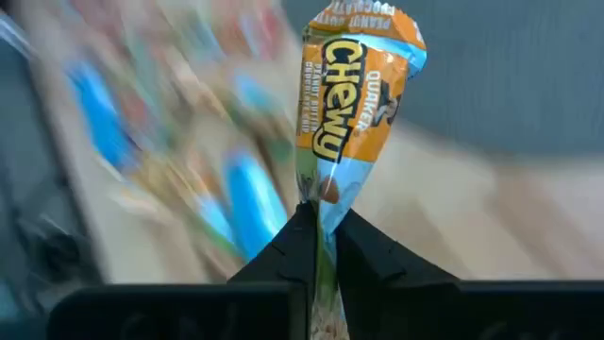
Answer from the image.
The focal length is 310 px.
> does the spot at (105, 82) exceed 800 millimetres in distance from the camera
no
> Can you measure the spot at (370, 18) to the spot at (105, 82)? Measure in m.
0.360 metres
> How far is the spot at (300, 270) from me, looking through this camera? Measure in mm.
63 millimetres
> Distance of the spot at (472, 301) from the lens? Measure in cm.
3.4 centimetres
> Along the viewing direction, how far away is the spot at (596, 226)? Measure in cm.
15.9 centimetres
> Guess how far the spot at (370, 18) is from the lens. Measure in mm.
84 millimetres
